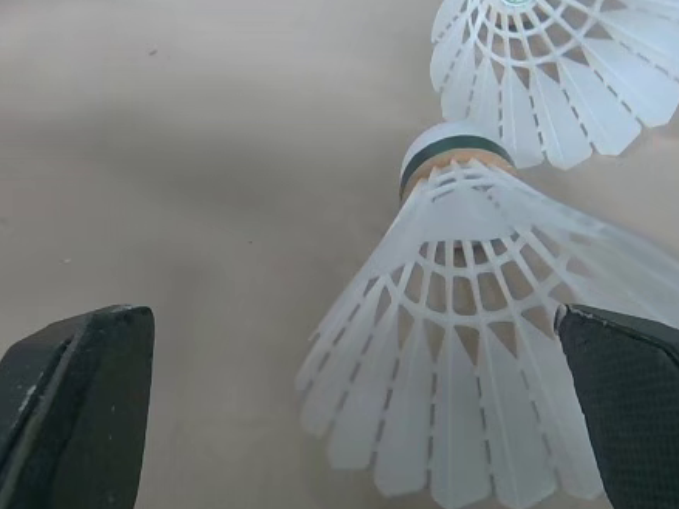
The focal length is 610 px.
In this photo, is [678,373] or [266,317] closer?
[678,373]

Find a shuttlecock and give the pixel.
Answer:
[571,25]

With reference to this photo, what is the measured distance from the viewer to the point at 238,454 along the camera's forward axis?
0.114 meters

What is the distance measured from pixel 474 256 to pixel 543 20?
3.31 inches

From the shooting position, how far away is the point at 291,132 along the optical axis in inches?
6.93

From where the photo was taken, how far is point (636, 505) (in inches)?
3.11

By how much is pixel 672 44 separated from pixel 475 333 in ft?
0.324

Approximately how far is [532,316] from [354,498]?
5.0 cm

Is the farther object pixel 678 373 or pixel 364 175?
pixel 364 175

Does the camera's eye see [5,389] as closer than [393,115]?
Yes

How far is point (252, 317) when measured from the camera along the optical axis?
0.135 m

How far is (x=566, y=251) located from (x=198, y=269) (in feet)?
0.274

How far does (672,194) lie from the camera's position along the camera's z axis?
0.148m

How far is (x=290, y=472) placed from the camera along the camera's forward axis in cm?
11.1

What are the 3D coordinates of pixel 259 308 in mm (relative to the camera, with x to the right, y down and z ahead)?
(-19, 12, 137)

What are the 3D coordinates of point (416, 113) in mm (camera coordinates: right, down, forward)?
(22, -41, 178)

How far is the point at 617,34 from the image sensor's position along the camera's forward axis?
0.164m

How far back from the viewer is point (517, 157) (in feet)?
0.527
